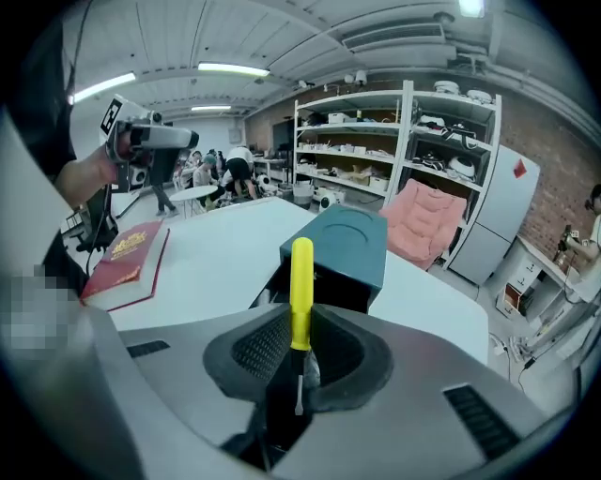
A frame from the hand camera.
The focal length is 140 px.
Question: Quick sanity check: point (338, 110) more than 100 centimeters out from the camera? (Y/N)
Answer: Y

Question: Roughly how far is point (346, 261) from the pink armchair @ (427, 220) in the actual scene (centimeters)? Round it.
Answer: Around 151 centimeters, point to point.

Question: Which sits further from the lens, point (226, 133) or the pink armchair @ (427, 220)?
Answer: Point (226, 133), I'd say.

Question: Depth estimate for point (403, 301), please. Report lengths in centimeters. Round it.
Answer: It's about 21 centimeters away.

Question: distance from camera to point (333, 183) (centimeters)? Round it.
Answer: Looks like 271 centimeters.

